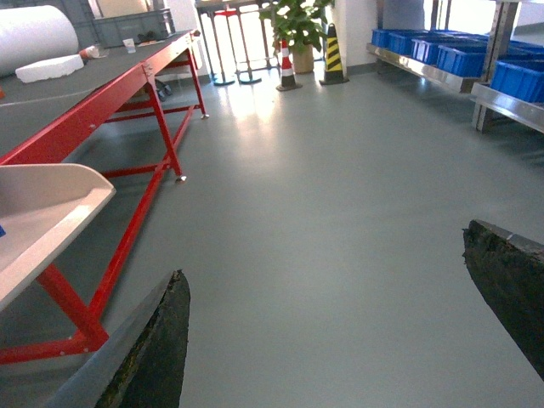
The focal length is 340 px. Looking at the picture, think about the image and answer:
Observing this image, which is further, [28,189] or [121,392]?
[28,189]

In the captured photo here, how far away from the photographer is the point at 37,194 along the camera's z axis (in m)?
0.291

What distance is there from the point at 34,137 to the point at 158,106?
1.095 m

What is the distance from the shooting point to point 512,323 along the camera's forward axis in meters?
0.087

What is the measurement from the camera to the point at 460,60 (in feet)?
7.703

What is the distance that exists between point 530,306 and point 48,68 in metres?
2.138

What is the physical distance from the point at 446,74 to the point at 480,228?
2.833 metres

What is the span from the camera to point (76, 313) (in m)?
1.015

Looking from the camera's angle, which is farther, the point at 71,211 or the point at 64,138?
the point at 64,138

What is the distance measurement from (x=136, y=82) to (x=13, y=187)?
1618 mm

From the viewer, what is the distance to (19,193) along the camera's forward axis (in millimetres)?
287

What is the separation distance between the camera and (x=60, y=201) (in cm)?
29.9

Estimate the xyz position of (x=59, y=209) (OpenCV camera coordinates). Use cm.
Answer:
(-19.2, -0.1, 29.7)

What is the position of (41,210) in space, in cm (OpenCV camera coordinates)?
(-20.6, -0.1, 29.3)

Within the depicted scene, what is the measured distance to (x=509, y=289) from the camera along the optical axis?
8.3cm

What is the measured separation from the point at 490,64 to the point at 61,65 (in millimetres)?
2520

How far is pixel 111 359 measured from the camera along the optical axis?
0.217 feet

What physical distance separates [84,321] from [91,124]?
0.658 m

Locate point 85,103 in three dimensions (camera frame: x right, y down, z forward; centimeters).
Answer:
(-67.0, -37.5, 117.5)

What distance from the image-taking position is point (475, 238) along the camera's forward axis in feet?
0.323

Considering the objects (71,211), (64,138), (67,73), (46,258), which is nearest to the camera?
(46,258)

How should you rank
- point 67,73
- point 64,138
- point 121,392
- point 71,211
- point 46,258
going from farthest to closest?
point 67,73 > point 64,138 > point 71,211 > point 46,258 > point 121,392
